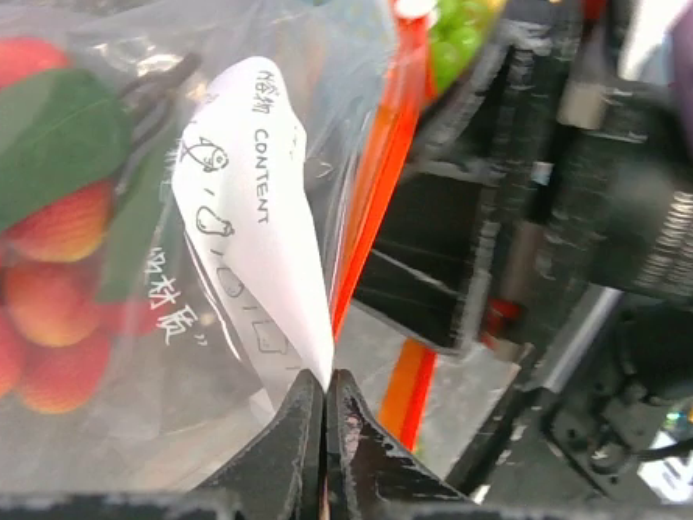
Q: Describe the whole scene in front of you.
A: Your dark gripper jaws are at the bottom of the view, by the tip of a white strip with printing on it, next to a clear plastic bag with an orange-red edge. On the left are red and orange fruits with green leaves, and on the right is a blurry jumble of black equipment. A bit of something bright green shows near the top.
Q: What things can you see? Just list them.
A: Gripper jaws, clear plastic bag, printed white strip, red-orange fruits, green leaves, black equipment
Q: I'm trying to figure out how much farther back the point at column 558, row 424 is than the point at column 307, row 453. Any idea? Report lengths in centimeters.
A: 26.5 centimeters
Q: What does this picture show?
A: It shows your gripper at a clear plastic bag with an orange-red edge and a printed white strip, with fruit images or fruits on the left and black equipment on the right.
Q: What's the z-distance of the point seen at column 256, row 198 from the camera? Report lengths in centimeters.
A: 14.4 centimeters
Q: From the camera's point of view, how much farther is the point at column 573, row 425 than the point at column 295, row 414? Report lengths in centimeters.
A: 25.1 centimeters
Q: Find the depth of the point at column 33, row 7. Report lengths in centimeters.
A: 30.6 centimeters
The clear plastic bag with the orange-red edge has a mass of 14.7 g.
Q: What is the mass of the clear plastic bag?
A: The clear plastic bag has a mass of 14.7 g.
